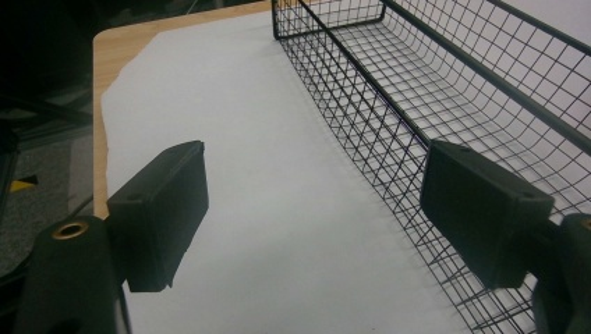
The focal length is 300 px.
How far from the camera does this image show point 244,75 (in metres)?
0.318

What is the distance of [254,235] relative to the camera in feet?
0.674

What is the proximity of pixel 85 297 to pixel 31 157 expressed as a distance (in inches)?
56.49

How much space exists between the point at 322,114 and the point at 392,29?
18.8 cm

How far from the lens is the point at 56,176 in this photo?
3.514 ft

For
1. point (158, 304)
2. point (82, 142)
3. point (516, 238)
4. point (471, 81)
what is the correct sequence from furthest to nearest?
point (82, 142), point (471, 81), point (158, 304), point (516, 238)

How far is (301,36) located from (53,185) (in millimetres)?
1111

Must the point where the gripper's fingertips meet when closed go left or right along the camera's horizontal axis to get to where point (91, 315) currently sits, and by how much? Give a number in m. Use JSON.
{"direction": "left", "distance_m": 0.037}

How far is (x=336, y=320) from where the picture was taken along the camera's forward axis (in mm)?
172

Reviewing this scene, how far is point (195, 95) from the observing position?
0.299 meters

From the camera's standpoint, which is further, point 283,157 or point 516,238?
point 283,157

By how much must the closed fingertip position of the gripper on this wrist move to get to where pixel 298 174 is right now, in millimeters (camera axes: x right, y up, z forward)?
(-2, -10, 130)

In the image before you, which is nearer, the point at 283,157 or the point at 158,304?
the point at 158,304

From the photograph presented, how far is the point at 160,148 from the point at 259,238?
123mm

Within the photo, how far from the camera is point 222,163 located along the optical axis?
245 mm

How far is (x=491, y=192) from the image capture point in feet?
0.252

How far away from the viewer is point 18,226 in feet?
3.123

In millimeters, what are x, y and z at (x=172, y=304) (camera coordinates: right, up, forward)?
(-73, -81, 179)

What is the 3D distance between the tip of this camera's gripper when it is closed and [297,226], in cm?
11.2

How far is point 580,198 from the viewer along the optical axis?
8.73 inches

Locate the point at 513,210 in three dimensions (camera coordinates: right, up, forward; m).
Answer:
(0.051, -0.010, 0.071)

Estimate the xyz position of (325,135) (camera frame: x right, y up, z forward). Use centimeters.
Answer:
(2.6, 2.7, 26.3)

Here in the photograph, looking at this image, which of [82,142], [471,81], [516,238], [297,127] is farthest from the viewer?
[82,142]

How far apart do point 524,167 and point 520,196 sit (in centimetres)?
21.3

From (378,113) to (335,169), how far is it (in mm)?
78

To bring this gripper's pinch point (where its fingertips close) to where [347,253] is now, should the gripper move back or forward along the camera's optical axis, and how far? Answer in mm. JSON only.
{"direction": "forward", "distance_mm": 89}

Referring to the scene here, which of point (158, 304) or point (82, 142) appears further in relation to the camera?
point (82, 142)
